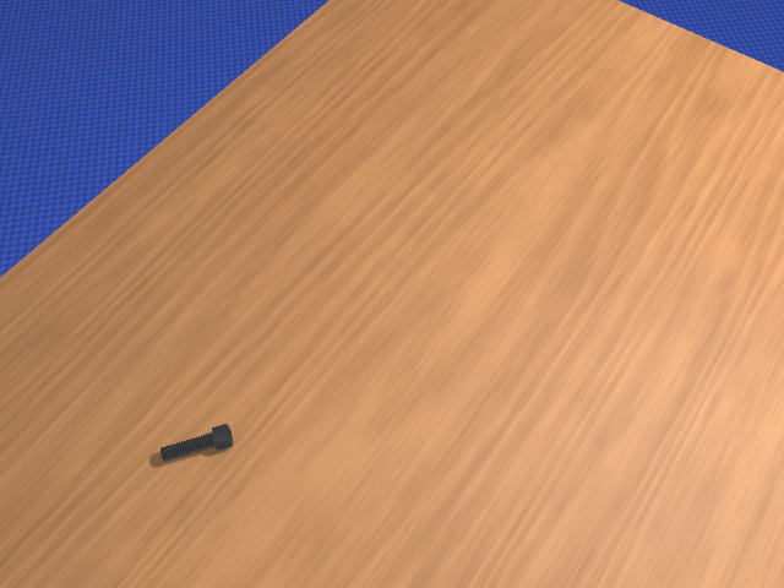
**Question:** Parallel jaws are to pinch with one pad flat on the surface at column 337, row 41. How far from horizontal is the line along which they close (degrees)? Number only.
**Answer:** 90

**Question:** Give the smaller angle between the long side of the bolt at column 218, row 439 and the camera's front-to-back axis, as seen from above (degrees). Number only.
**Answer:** 73

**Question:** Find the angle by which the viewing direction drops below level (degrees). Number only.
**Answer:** 61

